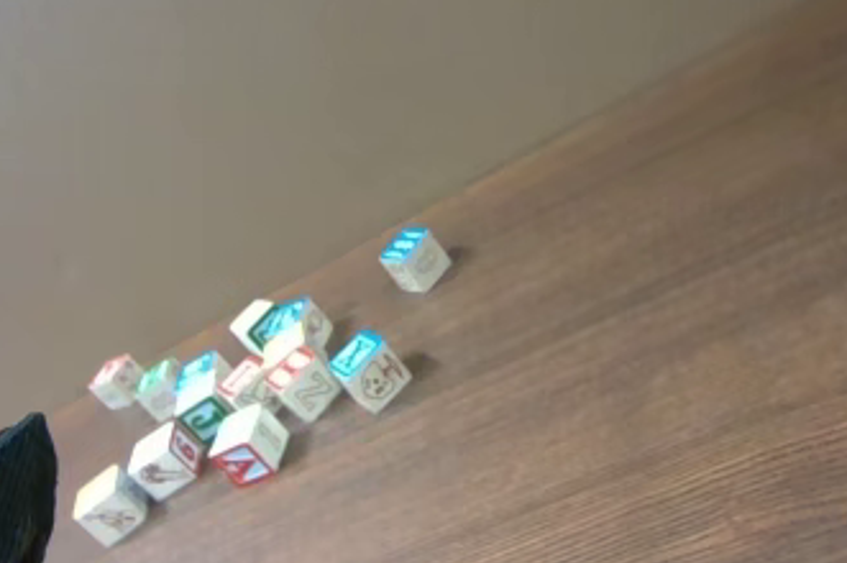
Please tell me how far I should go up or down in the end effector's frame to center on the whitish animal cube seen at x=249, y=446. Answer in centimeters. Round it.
Down by 27 centimeters.
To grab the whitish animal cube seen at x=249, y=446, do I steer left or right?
Left.
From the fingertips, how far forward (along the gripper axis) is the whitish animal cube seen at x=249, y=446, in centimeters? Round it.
About 28 centimeters.
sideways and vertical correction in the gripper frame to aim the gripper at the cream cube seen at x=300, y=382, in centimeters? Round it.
Left by 9 centimeters; down by 25 centimeters.
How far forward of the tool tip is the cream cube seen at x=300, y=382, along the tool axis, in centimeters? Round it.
About 32 centimeters.
